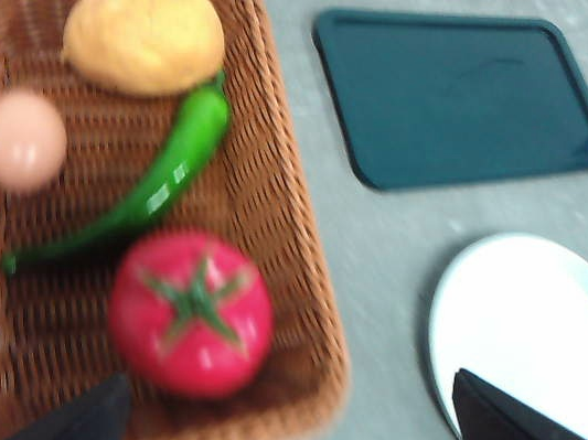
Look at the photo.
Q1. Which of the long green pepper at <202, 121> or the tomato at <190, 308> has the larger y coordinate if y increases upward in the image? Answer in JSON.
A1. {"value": "the long green pepper"}

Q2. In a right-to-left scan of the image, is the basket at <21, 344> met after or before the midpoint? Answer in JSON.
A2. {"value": "after"}

